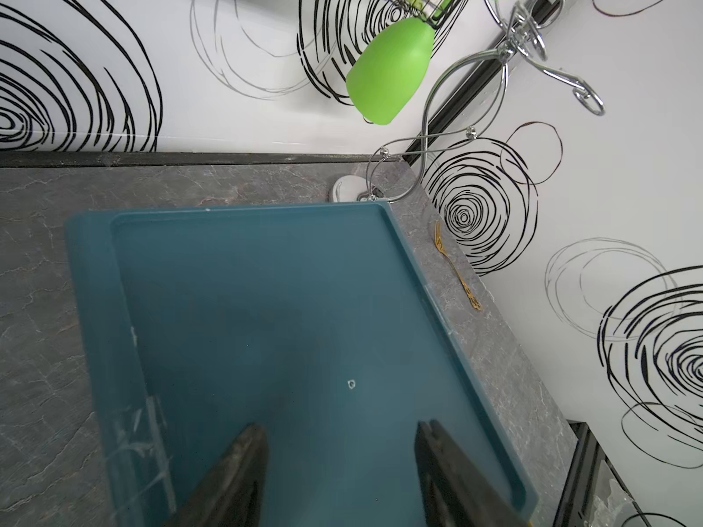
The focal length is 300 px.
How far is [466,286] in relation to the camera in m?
0.665

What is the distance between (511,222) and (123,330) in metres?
0.762

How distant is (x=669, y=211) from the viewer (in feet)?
1.735

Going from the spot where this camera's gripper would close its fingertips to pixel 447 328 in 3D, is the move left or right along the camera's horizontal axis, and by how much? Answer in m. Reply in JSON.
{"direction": "right", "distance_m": 0.067}

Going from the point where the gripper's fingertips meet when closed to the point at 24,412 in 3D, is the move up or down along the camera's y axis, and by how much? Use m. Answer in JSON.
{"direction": "down", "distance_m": 0.059}

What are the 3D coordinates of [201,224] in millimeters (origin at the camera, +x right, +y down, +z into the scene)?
(-76, -18, 146)

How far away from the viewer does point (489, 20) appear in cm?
57.3

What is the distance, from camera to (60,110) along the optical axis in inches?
12.36

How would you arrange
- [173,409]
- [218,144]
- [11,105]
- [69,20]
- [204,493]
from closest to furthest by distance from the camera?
[204,493] → [173,409] → [69,20] → [11,105] → [218,144]

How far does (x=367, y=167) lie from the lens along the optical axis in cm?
60.2

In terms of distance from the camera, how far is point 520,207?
68.6cm

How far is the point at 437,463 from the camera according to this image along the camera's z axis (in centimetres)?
7.5

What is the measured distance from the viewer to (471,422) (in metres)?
0.177

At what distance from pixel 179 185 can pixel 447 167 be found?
640mm

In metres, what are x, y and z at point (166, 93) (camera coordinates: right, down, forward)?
(-0.233, -0.200, 0.363)

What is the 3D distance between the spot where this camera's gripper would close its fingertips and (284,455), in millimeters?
39

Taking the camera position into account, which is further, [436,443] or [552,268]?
[552,268]

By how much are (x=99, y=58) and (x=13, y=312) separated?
0.249 meters

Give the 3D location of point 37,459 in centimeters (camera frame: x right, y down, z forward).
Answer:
(-24.2, 14.1, 21.4)

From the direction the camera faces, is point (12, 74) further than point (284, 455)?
Yes

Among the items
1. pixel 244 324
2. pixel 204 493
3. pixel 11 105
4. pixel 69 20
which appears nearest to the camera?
pixel 204 493

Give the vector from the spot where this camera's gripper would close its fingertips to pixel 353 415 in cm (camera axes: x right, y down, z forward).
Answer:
(0.4, 1.7, 4.5)

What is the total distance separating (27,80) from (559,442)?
95.1 cm

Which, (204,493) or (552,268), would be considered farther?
(552,268)

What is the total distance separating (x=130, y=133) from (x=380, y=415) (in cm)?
44.2

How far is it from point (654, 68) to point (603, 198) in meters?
0.201

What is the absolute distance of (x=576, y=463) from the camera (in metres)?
0.594
